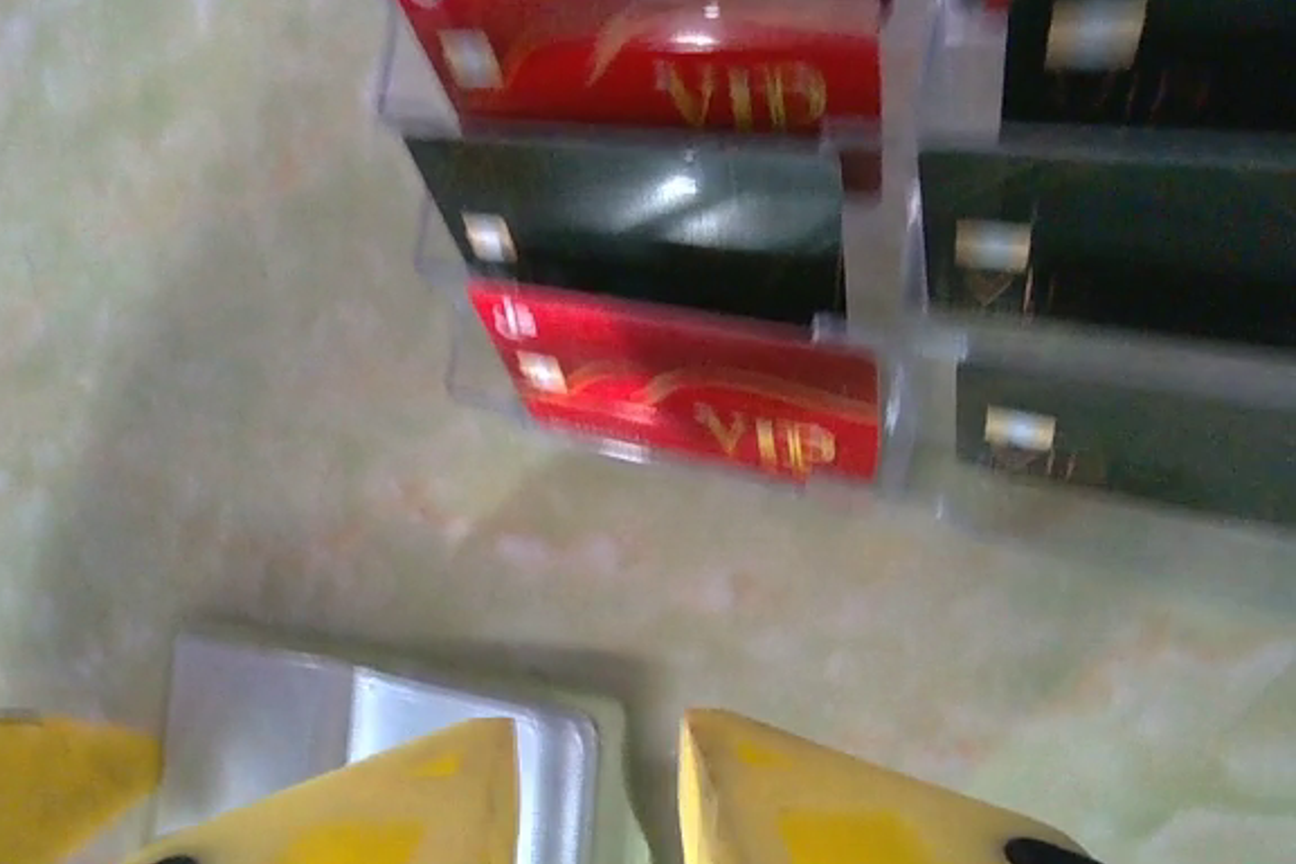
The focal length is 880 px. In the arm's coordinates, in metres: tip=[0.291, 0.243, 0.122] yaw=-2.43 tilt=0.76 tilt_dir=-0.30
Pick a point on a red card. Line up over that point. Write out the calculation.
Red card: at (689, 383)
Spot straight below the gripper: (829, 659)
Gap right in the picture ≈ -0.016 m
Gap up in the picture ≈ 0.058 m
Picture right, in the arm's axes = (cos(yaw), sin(yaw)) = (cos(-2.43), sin(-2.43)) = (-0.757, -0.653)
Picture up, in the arm's axes = (-sin(yaw), cos(yaw)) = (0.653, -0.757)
Move = gap right × picture right + gap up × picture up = -0.016 × (-0.757, -0.653) + 0.058 × (0.653, -0.757) = (0.050, -0.033) m
Goal = tip + move = (0.291, 0.243) + (0.050, -0.033) = (0.341, 0.210) m
Length of the move = √(0.050² + (-0.033)²) = 0.060 m
Lined up already (within 0.02 m)? 0.060 ≥ 0.02, so no
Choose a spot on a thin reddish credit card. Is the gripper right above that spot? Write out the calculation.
Thin reddish credit card: at (579, 7)
Spot straight below the gripper: (829, 659)
Gap right in the picture ≈ -0.014 m
Gap up in the picture ≈ 0.111 m
Picture right, in the arm's axes = (cos(yaw), sin(yaw)) = (cos(-2.43), sin(-2.43)) = (-0.757, -0.653)
Picture up, in the arm's axes = (-sin(yaw), cos(yaw)) = (0.653, -0.757)
Move = gap right × picture right + gap up × picture up = -0.014 × (-0.757, -0.653) + 0.111 × (0.653, -0.757) = (0.083, -0.075) m
Goal = tip + move = (0.291, 0.243) + (0.083, -0.075) = (0.374, 0.168) m
Length of the move = √(0.083² + (-0.075)²) = 0.112 m
Lined up (within 0.02 m)? 0.112 ≥ 0.02, so no
